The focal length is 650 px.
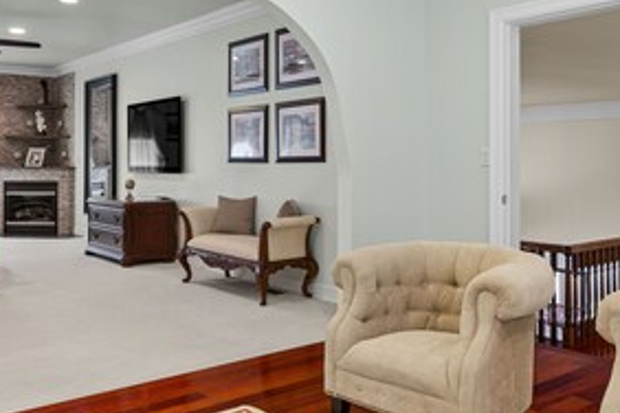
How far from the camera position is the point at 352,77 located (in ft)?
14.4

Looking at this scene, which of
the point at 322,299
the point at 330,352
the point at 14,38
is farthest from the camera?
the point at 14,38

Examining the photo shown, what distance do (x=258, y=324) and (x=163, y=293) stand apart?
4.86 feet

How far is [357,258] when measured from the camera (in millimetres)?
2885

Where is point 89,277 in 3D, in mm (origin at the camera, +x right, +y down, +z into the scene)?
(-2270, 723, 6678)

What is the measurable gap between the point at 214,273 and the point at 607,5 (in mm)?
4645

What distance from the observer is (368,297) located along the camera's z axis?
289 cm

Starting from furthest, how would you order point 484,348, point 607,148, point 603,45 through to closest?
point 607,148, point 603,45, point 484,348

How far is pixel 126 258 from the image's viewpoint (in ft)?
24.3

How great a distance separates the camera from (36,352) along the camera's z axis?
4.08 m

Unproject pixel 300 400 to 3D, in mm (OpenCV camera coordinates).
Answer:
(-51, 958, 3271)

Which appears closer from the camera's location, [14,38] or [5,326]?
[5,326]

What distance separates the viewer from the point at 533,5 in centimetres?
404

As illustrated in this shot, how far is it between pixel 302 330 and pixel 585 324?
8.29 ft

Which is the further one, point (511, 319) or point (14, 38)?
point (14, 38)

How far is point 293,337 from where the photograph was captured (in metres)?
4.45

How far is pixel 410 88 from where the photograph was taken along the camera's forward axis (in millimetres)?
4727

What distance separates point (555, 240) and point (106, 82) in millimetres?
8592

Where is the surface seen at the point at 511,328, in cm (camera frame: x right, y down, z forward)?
(79, 47, 259)

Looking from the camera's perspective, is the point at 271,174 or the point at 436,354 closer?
the point at 436,354

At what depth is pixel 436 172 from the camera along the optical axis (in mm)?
4764

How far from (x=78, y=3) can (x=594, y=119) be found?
8.92 metres

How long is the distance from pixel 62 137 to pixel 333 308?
7.00 metres
